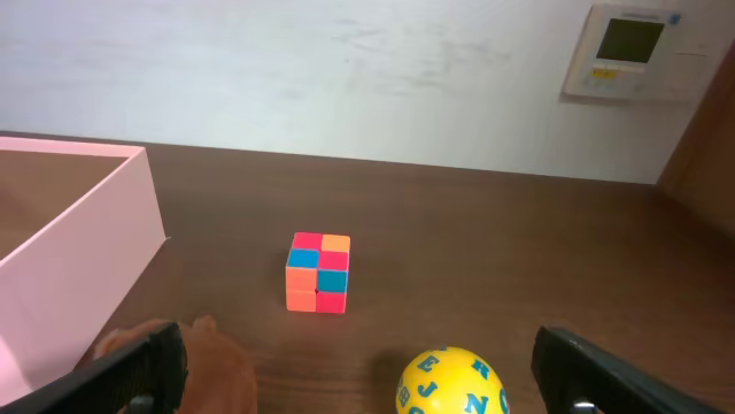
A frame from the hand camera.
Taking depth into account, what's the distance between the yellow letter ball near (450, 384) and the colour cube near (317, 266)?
5.5 in
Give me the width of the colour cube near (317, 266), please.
2.0 in
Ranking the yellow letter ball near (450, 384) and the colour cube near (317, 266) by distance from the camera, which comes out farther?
the colour cube
